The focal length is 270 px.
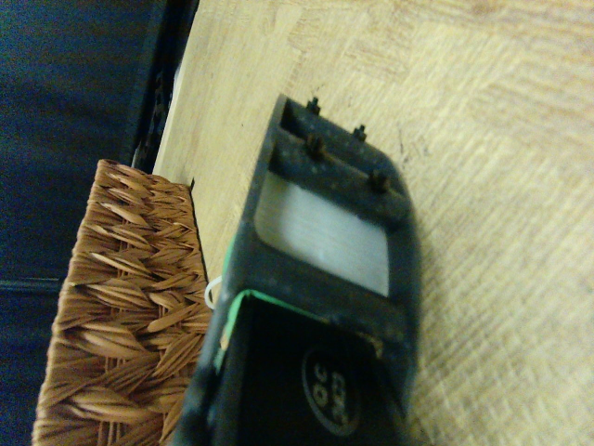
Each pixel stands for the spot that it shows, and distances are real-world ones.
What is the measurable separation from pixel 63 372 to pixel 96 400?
1.9cm

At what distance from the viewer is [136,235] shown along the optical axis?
198 millimetres

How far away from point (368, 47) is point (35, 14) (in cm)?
69.3

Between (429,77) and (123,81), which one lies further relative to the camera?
(123,81)

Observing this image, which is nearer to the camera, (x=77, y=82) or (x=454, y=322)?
(x=454, y=322)

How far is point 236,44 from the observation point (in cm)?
27.4

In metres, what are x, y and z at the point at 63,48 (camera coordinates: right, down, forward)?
(-0.423, -0.323, 0.533)

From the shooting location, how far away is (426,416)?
2.63 inches

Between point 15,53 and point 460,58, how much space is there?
2.419 feet

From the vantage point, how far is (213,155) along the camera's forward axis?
0.875 ft

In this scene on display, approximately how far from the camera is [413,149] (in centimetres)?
8.5

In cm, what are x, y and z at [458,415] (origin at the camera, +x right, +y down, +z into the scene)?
(4.3, 4.8, 6.2)

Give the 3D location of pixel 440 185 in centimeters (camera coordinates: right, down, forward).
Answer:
(4.7, -0.7, 7.6)

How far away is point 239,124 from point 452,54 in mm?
163

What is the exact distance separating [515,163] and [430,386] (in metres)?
0.059

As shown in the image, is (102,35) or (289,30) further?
(102,35)

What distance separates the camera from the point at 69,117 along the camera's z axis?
57.8cm

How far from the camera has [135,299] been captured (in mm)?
157

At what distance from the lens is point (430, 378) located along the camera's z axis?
6.8 centimetres

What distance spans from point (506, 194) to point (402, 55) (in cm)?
6.2

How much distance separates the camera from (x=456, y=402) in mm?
63

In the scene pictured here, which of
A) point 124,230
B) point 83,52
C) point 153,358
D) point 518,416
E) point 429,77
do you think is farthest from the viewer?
point 83,52

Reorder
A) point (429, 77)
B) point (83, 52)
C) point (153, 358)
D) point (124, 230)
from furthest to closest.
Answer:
1. point (83, 52)
2. point (124, 230)
3. point (153, 358)
4. point (429, 77)
